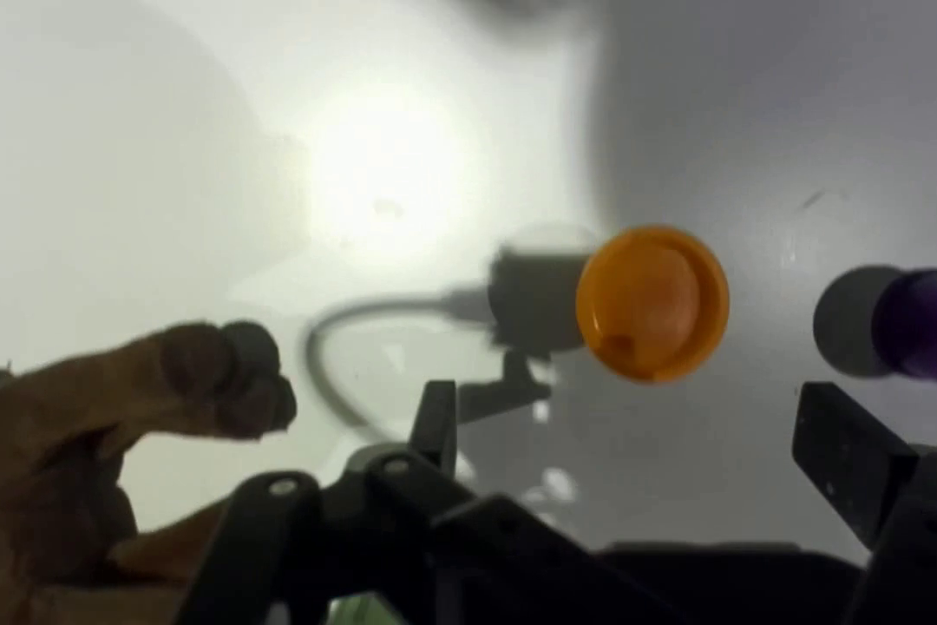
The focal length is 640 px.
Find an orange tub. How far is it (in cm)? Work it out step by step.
Pixel: (651, 305)
Endpoints: (652, 226), (652, 382)
Span in the image = 382 − 226 = 156 px
Actual span ≈ 5.2 cm
Depth = focal length × actual span ÷ span in the image = 640 × 5.2 ÷ 156 = 21.3 cm
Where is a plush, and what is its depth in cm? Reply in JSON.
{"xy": [64, 435], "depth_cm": 22.1}
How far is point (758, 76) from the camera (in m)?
0.251
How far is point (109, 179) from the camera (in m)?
0.252
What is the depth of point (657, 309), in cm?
21.2
